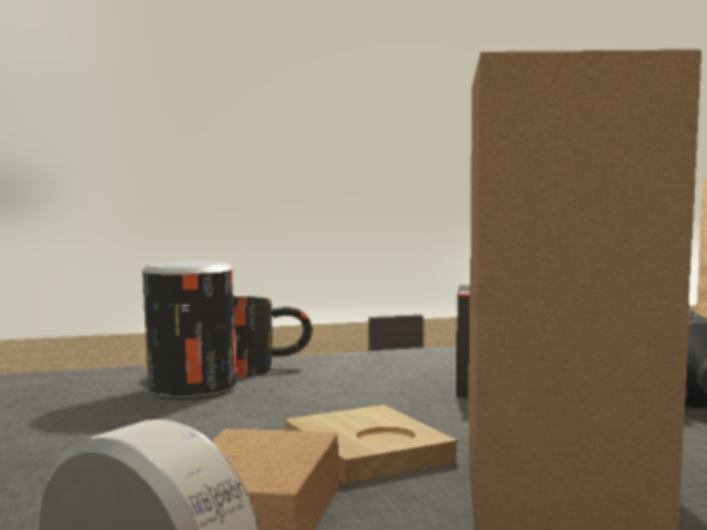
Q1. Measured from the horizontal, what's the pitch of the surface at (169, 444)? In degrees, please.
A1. 21

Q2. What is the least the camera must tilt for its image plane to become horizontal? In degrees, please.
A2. 85

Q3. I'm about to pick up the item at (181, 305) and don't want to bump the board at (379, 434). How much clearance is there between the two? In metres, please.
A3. 0.137

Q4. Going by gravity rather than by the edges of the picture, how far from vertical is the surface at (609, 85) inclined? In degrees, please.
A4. 0

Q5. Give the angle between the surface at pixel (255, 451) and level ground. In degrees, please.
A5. 0

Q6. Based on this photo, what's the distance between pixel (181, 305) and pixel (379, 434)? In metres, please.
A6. 0.220

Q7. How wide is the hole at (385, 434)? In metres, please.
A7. 0.039

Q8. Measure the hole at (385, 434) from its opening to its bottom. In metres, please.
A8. 0.004

